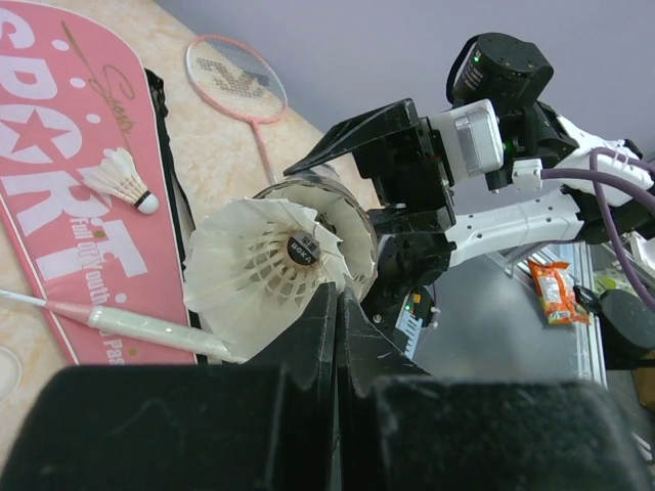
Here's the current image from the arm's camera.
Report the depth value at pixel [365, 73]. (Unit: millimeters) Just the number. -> 795
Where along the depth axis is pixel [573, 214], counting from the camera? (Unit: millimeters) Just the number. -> 555
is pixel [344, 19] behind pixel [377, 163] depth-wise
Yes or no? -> yes
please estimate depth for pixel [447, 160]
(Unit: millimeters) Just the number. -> 320
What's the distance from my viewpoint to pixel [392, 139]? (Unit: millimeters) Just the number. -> 352
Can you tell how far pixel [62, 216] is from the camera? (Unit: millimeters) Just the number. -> 467
